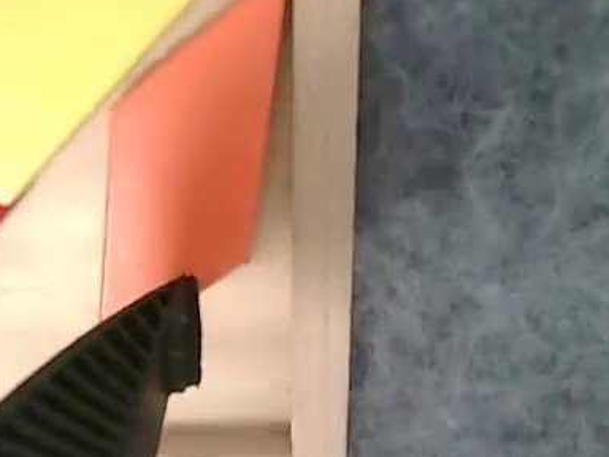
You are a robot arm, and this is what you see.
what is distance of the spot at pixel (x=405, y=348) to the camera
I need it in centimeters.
14.5 centimeters

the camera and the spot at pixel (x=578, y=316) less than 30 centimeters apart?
Yes

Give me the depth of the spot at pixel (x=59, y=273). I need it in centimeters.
13.4 centimeters

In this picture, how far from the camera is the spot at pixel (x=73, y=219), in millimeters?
130 millimeters

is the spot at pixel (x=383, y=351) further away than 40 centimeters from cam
No

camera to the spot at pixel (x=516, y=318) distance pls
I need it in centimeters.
14.3 centimeters

